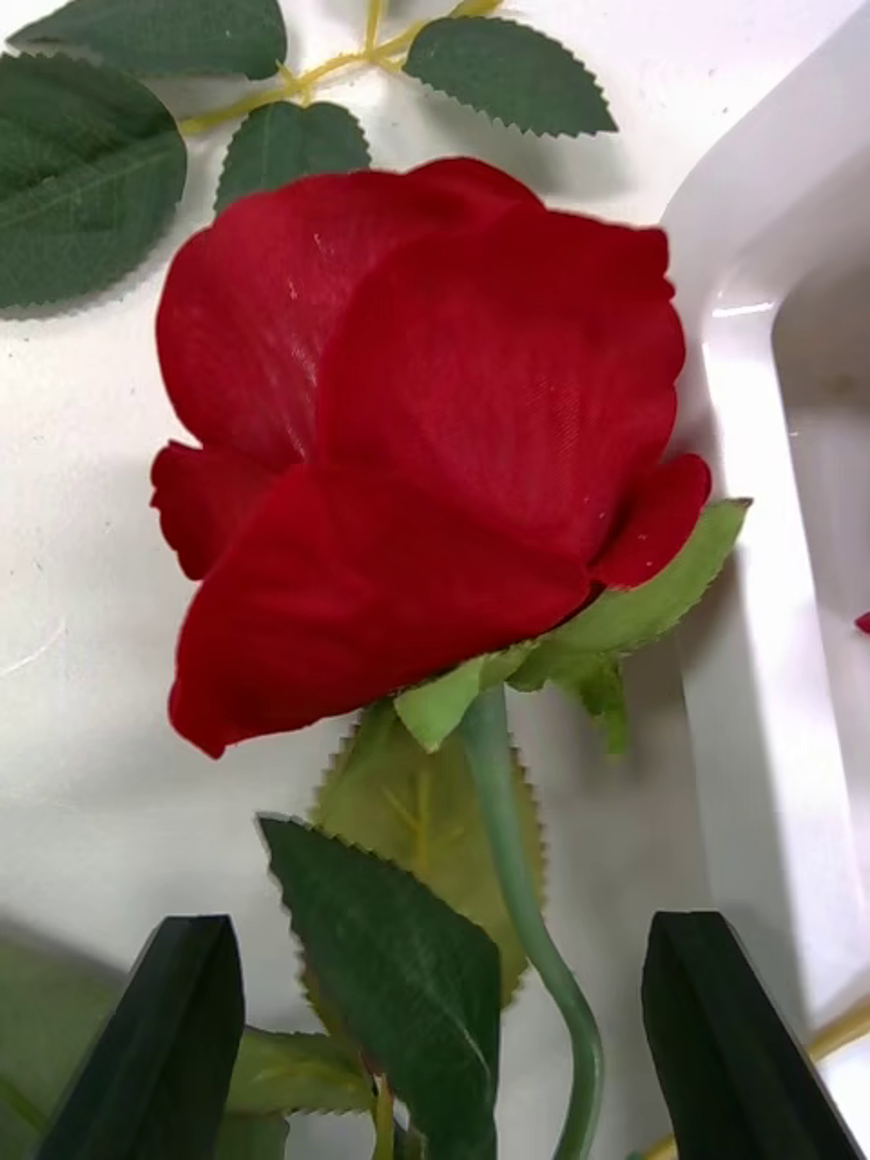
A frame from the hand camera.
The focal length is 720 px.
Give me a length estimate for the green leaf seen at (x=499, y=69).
Roughly 1.8 inches

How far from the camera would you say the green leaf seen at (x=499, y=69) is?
Roughly 5.8 inches

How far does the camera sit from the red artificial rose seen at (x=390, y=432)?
Roughly 2.9 inches

